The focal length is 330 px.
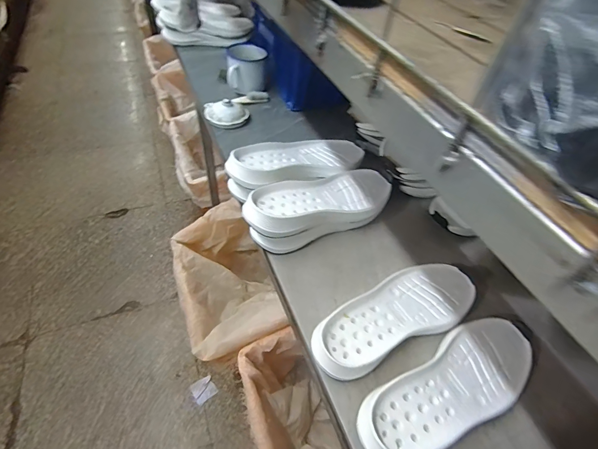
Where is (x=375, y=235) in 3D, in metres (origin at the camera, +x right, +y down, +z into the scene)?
(0.144, 0.021, 0.619)

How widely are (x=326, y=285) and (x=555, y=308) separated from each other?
0.421 meters

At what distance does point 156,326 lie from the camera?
1453 millimetres

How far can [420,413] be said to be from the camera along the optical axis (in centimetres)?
40.1

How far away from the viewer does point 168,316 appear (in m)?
1.484

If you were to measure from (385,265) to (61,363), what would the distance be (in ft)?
4.695

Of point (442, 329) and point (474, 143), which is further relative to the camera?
point (442, 329)

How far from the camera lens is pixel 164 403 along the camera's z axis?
1251 mm

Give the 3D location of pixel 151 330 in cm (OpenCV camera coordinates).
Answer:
(-64.6, 46.5, 143.8)

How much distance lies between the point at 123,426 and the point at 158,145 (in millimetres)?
1685

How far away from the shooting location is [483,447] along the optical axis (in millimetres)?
407

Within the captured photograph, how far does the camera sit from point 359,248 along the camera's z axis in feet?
1.964

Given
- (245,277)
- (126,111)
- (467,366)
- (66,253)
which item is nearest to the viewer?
(467,366)

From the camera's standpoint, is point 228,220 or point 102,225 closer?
point 228,220

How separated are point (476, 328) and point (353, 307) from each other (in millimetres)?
185

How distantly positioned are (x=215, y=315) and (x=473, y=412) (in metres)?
0.852

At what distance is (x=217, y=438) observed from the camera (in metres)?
1.195

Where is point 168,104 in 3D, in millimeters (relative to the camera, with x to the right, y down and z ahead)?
(-687, -633, 1725)

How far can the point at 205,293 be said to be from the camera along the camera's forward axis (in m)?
1.091

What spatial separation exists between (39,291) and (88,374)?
0.496m

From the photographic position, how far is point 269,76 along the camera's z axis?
0.926 m

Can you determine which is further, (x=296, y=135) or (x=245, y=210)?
(x=296, y=135)

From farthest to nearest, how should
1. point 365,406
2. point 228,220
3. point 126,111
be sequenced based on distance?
point 126,111 > point 228,220 > point 365,406
